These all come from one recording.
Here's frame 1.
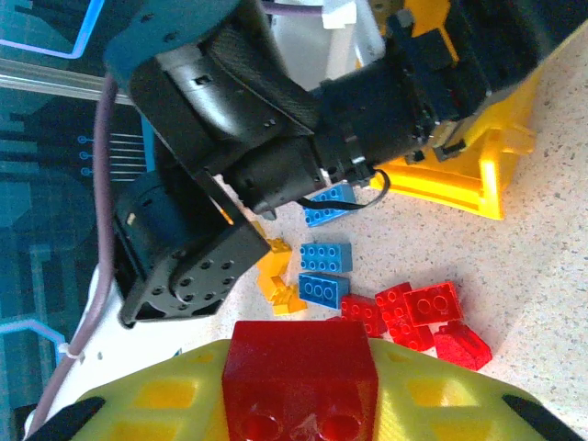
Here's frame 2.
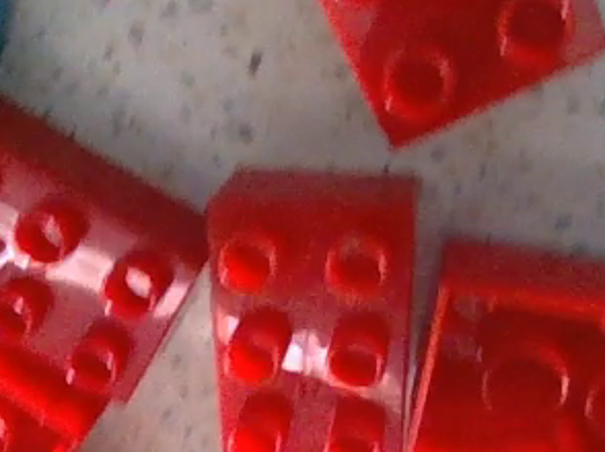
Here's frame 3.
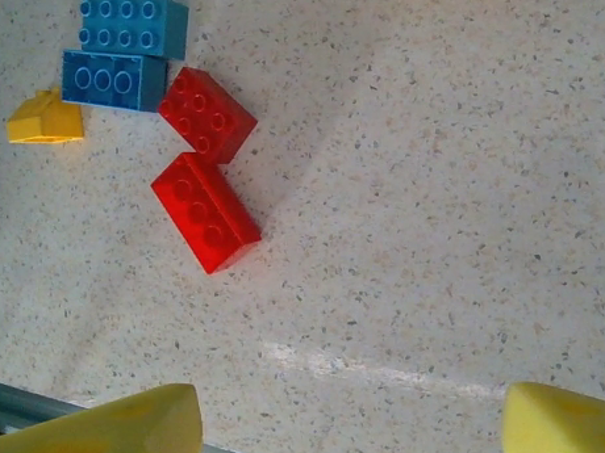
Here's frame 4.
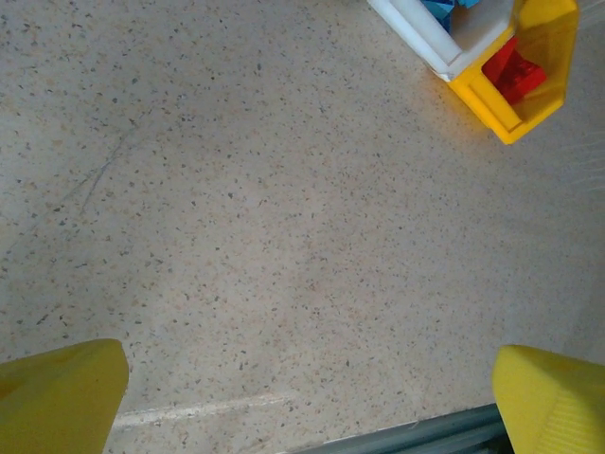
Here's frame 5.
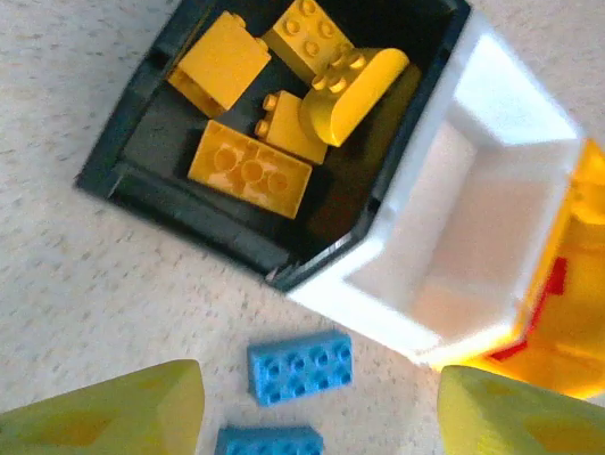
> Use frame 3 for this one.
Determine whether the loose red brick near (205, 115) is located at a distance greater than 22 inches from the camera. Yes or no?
no
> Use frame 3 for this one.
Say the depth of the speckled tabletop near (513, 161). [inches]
I'd estimate 9.2 inches.
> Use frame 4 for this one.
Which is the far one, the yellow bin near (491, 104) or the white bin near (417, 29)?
The yellow bin.
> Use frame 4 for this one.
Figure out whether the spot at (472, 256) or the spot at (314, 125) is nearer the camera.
The spot at (314, 125).
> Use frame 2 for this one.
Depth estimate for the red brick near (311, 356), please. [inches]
Looks like 5.0 inches.
